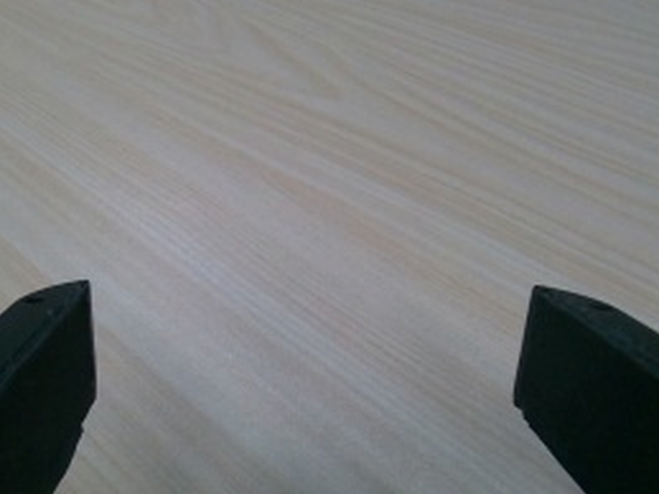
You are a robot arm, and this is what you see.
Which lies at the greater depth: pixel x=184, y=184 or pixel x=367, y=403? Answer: pixel x=184, y=184
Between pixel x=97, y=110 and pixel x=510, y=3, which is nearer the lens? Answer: pixel x=97, y=110
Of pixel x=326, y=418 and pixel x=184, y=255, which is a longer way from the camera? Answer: pixel x=184, y=255
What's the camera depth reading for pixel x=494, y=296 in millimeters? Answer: 169 millimetres
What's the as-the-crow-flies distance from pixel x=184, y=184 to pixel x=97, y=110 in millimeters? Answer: 55 millimetres
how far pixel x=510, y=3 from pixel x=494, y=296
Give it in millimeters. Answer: 184 millimetres
